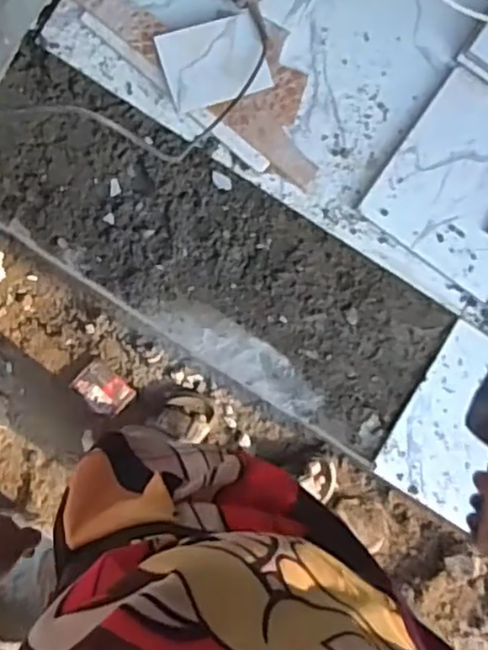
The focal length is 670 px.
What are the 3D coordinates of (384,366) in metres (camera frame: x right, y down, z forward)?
(0.237, 0.068, 1.173)

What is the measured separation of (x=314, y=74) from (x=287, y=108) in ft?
0.26

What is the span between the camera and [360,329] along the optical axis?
116.9cm

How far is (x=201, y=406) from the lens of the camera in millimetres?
1340

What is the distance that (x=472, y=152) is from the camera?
116.6 cm

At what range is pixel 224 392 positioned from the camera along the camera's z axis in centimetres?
135.7

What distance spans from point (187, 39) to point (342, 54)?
0.27 m

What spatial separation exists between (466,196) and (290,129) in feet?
1.04

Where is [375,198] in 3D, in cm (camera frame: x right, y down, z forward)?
(21.8, -21.5, 114.4)

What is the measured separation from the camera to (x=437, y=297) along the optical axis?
1176 mm

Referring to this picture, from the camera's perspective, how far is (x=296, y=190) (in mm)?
1135

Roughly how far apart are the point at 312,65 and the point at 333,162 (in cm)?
17.4

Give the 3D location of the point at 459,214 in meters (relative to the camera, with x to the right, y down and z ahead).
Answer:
(0.361, -0.190, 1.163)

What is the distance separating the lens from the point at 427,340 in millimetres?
1181

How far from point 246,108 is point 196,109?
0.08 metres

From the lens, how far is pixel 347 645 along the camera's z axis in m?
0.34

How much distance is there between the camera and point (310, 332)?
1.16m
